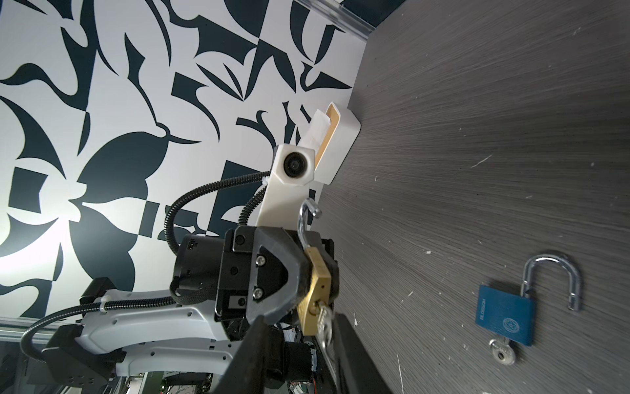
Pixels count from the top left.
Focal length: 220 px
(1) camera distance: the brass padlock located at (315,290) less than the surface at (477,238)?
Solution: Yes
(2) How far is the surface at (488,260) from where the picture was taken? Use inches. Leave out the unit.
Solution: 8.7
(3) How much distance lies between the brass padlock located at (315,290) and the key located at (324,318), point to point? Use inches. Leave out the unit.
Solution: 0.5
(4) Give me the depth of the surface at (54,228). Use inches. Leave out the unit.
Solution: 22.0
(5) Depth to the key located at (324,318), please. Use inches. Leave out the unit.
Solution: 4.0
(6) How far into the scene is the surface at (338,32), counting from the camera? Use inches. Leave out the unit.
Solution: 26.3
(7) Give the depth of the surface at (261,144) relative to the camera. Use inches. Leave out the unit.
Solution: 26.2
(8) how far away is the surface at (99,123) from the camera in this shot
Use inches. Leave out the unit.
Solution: 21.5
